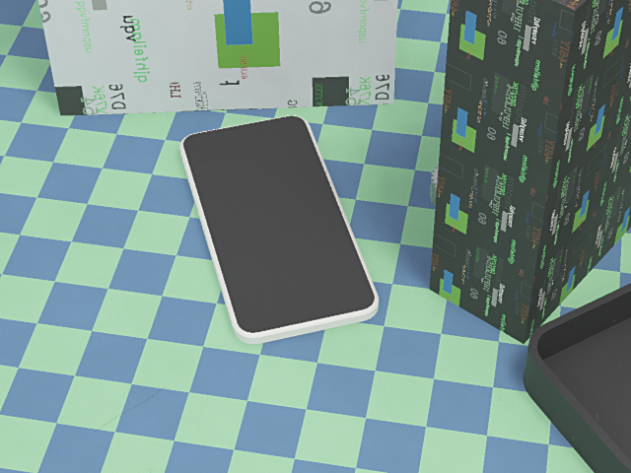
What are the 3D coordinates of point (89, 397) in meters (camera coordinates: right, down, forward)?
(-0.112, 0.080, 0.694)

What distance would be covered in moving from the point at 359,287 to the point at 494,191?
0.350ft

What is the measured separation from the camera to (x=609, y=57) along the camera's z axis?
617 millimetres

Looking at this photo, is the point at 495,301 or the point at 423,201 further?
the point at 423,201

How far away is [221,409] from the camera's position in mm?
688

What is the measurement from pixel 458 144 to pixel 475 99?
3.2 cm

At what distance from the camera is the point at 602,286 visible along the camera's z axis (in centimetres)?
74.1

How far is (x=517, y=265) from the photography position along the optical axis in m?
0.679

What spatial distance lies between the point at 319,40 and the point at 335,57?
1.6cm

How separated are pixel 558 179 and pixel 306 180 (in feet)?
0.619

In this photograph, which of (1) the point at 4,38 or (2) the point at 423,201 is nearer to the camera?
(2) the point at 423,201

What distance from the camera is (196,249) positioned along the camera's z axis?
2.502 feet

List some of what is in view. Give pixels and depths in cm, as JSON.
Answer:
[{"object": "phone", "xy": [276, 231], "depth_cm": 76.0}]

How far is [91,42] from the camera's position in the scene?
79.9 cm

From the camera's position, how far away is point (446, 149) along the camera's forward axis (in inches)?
26.11

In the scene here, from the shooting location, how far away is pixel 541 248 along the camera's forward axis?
66.5 cm

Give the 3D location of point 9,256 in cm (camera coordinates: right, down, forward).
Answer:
(-16.7, 1.1, 76.0)

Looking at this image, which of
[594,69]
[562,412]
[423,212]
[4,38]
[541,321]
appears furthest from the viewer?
[4,38]
